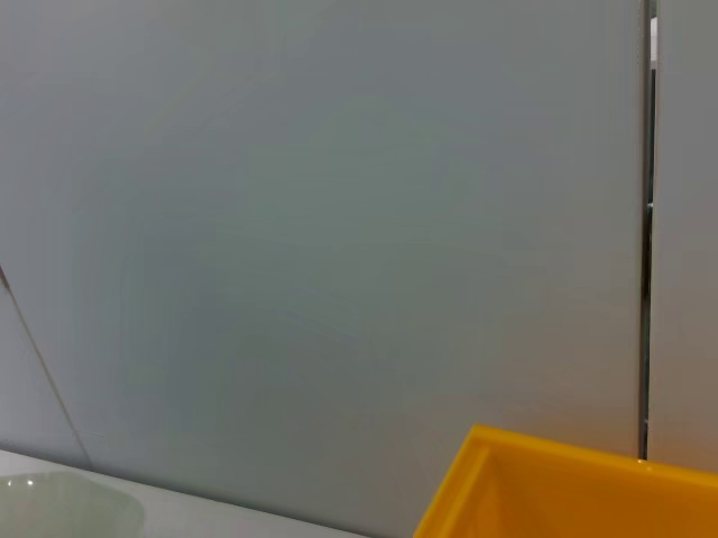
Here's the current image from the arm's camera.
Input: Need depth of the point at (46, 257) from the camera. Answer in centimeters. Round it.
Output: 43 centimeters.
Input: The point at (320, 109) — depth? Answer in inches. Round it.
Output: 12 inches.
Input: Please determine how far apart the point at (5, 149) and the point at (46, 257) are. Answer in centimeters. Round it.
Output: 7 centimeters.
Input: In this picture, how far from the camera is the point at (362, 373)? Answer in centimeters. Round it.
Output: 37 centimeters.
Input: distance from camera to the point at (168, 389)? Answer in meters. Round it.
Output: 0.44 meters.
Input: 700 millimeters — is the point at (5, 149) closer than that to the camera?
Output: Yes.
